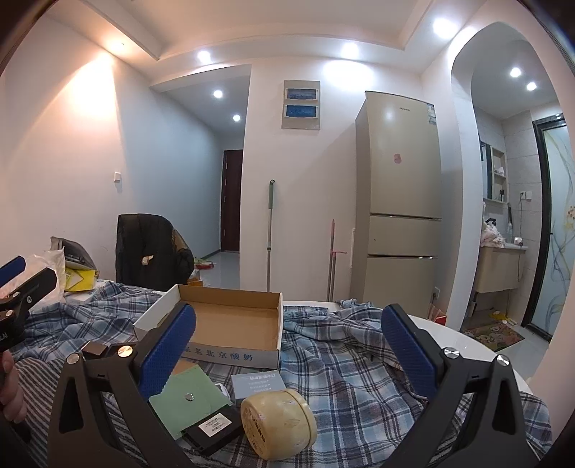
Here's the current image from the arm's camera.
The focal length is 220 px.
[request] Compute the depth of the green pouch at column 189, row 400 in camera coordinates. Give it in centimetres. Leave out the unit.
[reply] 17.9
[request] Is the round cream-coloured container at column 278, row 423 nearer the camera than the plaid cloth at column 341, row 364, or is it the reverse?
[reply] round cream-coloured container
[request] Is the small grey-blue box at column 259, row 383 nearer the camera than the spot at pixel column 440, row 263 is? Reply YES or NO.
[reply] YES
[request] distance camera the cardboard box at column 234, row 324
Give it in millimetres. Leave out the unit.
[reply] 387
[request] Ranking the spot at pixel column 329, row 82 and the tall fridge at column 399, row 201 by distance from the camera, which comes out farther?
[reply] spot at pixel column 329, row 82
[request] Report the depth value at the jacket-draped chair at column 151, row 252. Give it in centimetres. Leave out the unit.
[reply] 136.8
